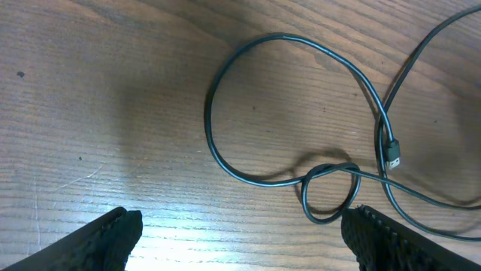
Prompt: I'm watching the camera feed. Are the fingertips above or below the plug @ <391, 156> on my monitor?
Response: below

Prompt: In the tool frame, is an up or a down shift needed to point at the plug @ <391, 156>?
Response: down

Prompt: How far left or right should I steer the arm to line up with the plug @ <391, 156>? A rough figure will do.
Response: 14 centimeters right

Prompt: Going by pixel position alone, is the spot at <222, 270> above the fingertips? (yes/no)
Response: no

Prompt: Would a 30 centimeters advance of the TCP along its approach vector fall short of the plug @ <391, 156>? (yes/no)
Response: no

